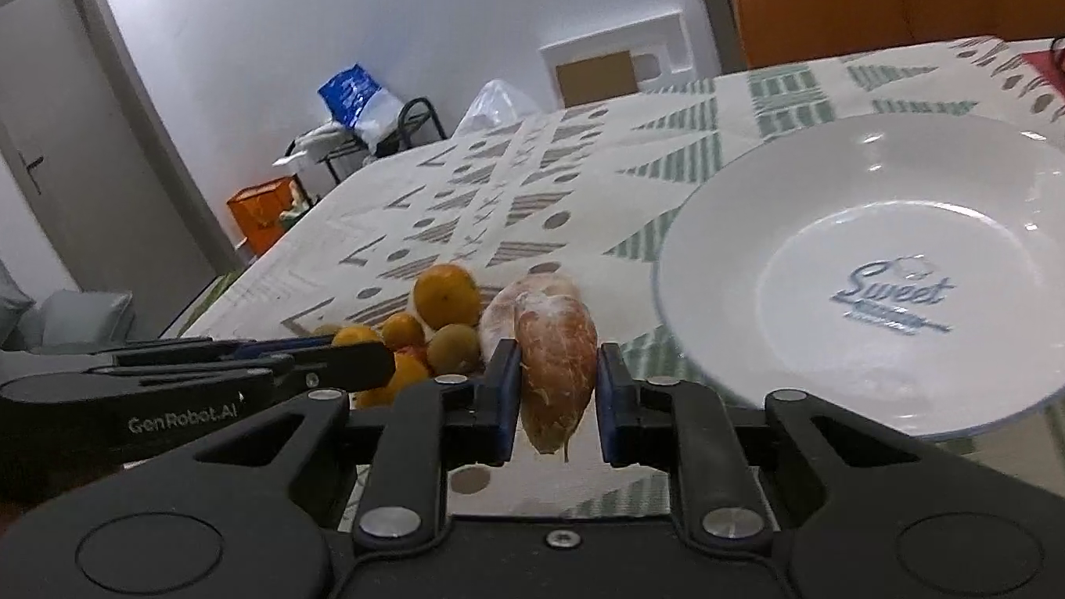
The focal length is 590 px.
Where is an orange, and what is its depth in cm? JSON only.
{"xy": [444, 292], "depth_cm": 30.3}
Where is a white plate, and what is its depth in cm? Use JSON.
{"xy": [930, 275], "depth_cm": 22.0}
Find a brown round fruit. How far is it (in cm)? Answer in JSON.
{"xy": [457, 346], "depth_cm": 27.9}
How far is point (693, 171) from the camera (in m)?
0.373
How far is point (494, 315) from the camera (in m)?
0.287
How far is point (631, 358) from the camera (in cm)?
25.3
